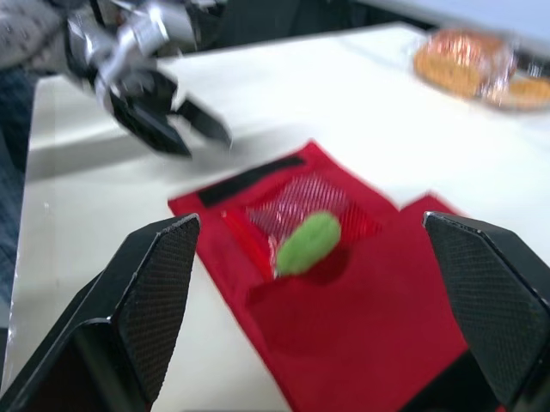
What's the length of the vector from the spot at (273, 142) to the spot at (428, 184) (cm)?
distance from the spot at (273, 142) to the spot at (428, 184) is roughly 17.9 cm
Quick one: depth of the spot at (413, 198) (cm)?
The range from the camera to the spot at (413, 198) is 33.0 cm.
So how far away from us is the spot at (53, 196) in this picture (cm)?
Judging by eye, the spot at (53, 196) is 34.1 cm from the camera.
I'd like the distance from the camera to the spot at (273, 142). (Unit: cm)
The camera is separated from the spot at (273, 142) by 40.3 cm.
From the camera's point of view, is the spot at (514, 111) more than 30 cm away? Return a boolean.
true
Length of the straight line joining the spot at (53, 196) and the spot at (514, 111) (cm)?
Taking depth into account, the spot at (53, 196) and the spot at (514, 111) are 58.1 cm apart.
Which one is closer up, the spot at (428, 184) or the spot at (458, 35)?
Comparing the spot at (428, 184) and the spot at (458, 35), the smaller distance from the camera belongs to the spot at (428, 184).
Compute the depth of the spot at (333, 142) in camera coordinates. (Unit: cm)
The z-distance from the camera to the spot at (333, 142) is 40.4 cm.
